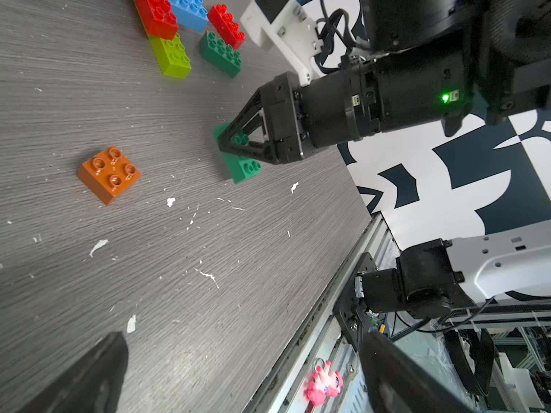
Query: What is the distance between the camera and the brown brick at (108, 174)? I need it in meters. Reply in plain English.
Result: 0.19 m from the camera.
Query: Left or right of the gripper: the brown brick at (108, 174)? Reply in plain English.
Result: Left for the brown brick at (108, 174).
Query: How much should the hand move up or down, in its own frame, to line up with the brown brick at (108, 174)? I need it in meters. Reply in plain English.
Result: 0.02 m up in the wrist view.
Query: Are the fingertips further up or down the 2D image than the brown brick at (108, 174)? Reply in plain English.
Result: In the 2D image, the fingertips appear further down.
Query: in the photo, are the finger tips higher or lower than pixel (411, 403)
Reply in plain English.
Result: The finger tips are higher in the photo.
